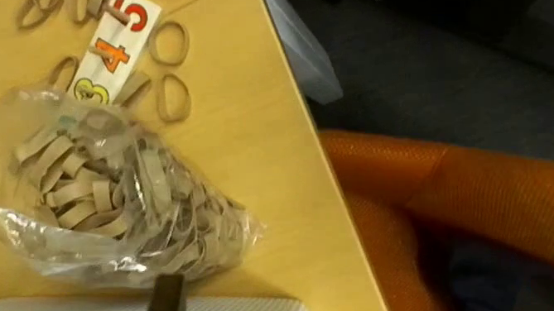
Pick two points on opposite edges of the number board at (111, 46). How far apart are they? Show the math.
True span ≈ 5.5 cm
Opposite edges: (93, 38), (139, 59)
Apparent span = √((139 - 93)² + (59 - 38)²) = 51 px
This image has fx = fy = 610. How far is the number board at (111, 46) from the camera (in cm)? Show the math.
Distance = focal length · true span / apparent span = 610 · 5.5 / 51 = 65.8 cm
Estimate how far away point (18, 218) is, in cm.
42.1
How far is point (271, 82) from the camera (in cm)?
59.3
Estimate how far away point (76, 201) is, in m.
0.48
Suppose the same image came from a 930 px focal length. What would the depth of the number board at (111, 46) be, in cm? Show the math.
Distance = focal length · true span / apparent span = 930 · 5.5 / 51 = 100.3 cm
